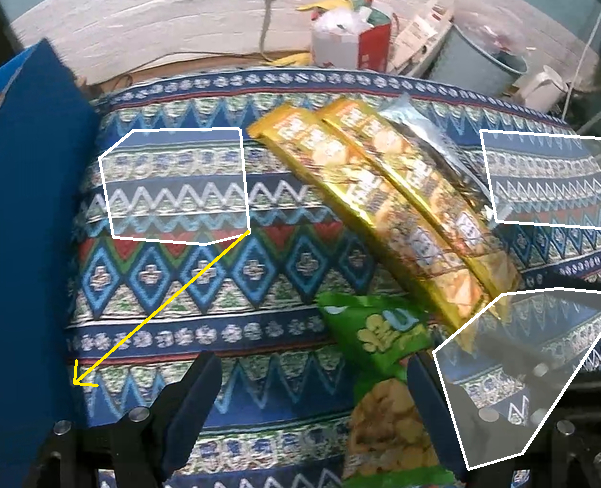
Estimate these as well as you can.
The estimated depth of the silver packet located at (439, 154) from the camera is 9 inches.
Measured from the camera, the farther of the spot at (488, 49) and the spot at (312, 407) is the spot at (488, 49).
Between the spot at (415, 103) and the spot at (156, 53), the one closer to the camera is the spot at (415, 103).
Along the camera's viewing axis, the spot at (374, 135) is 8 inches out.
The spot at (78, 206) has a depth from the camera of 7 inches.
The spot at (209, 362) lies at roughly 4 inches from the camera.
